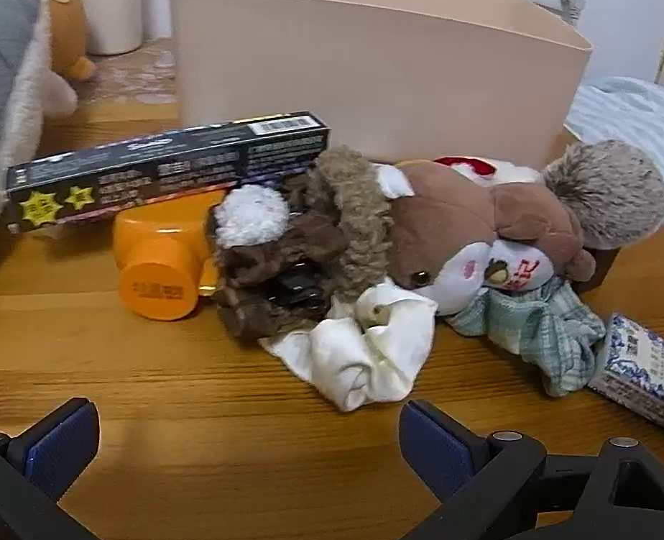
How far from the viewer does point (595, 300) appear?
0.997ft

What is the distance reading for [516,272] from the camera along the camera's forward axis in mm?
242

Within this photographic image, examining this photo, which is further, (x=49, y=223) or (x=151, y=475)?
(x=49, y=223)

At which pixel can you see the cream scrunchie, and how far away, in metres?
[366,350], 0.190 metres

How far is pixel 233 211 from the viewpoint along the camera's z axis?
0.215 meters

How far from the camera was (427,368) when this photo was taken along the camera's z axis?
0.798 ft

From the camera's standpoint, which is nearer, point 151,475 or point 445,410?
point 151,475

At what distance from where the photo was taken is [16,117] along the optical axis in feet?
0.813

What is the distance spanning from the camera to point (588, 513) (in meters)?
0.070

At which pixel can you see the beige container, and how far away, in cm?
(366,58), 30.4 cm

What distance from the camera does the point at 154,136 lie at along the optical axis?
245 mm

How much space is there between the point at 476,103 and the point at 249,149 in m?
0.161

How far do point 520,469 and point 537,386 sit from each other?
172mm

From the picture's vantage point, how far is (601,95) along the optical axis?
1.978ft

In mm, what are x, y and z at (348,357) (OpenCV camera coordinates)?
(6, 31, 187)

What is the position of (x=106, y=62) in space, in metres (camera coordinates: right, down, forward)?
(-0.222, -0.213, 0.482)

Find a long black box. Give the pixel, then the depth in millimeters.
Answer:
(172, 166), 239 millimeters

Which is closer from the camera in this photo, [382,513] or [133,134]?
[382,513]

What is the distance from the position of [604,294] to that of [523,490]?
26.8 cm

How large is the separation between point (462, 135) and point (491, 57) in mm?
60

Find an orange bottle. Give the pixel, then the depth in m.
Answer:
(162, 264), 0.218 m
